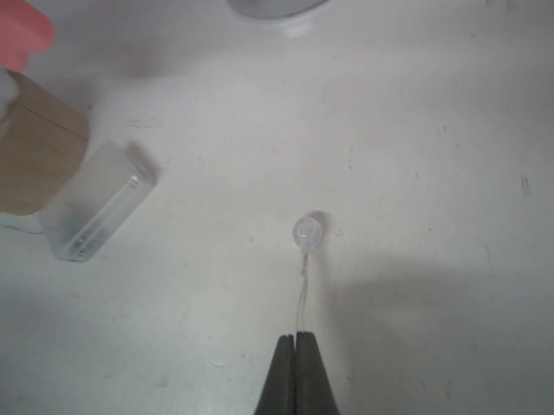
Guess how far the spot at (250, 313) is from the lens. Reply in plain English.

The range from the camera to the spot at (250, 313) is 13.5 centimeters.

Farther one, the spot at (534, 180) or the spot at (281, 46)? Reply in plain English.

In this photo, of the spot at (534, 180) and the spot at (281, 46), the more distant one is the spot at (281, 46).

Estimate the camera's range to the spot at (474, 298). Reply in plain English.

The image puts the spot at (474, 298) at a depth of 11.6 centimeters.

What's the depth to the spot at (97, 296)? Reply in plain English.

The z-distance from the camera to the spot at (97, 296) is 16.2 centimeters.

Please compute the straight-line distance between the spot at (250, 313) and the spot at (534, 180). Reply in plain English.

The distance separating the spot at (250, 313) and the spot at (534, 180) is roughly 17.0 centimeters.

